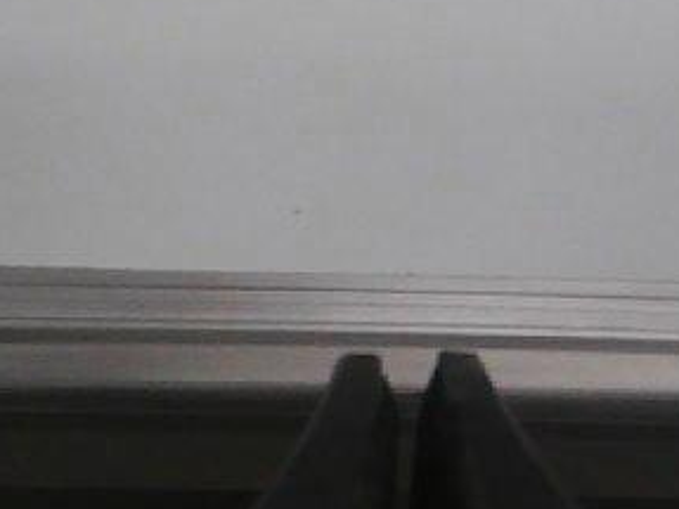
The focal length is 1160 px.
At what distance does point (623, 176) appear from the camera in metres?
0.191

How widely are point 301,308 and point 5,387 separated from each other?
0.047m

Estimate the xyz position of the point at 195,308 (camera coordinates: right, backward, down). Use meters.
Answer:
(-0.023, -0.191, 0.008)

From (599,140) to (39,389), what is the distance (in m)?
0.098

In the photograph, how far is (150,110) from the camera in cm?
19.6

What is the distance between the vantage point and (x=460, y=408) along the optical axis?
0.101 m

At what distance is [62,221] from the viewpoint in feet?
0.645

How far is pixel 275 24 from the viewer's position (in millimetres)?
195

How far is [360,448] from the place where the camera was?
94 mm

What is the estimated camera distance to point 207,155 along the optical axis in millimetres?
196

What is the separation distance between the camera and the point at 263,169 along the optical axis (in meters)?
0.195

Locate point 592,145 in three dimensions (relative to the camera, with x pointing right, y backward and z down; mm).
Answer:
(42, -191, -18)

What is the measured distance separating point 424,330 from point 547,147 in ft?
0.119

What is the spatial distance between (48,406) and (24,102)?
5.0 cm

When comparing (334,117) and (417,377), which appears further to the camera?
(334,117)

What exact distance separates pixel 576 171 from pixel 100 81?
8.1 cm

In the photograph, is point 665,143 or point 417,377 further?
point 665,143

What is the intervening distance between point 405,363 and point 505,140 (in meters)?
0.040

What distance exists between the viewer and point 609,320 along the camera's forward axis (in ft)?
0.619

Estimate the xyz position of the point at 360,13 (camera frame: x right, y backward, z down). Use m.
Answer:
(0.003, -0.194, -0.041)

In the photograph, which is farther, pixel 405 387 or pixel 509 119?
pixel 509 119
